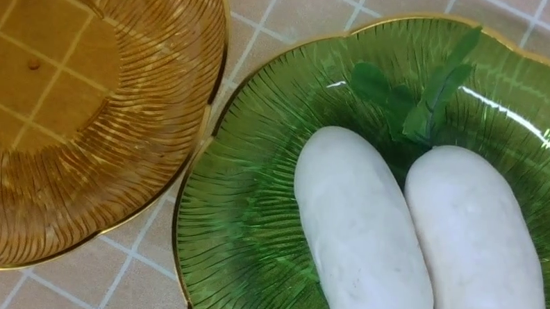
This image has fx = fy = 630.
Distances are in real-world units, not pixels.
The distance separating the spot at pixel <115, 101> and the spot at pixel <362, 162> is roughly six inches.
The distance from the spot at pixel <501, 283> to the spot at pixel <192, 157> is seven inches.
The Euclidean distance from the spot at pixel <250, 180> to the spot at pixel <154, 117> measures three inches.
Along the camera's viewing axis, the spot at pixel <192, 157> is fourteen inches out.
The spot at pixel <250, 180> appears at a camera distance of fourteen inches.
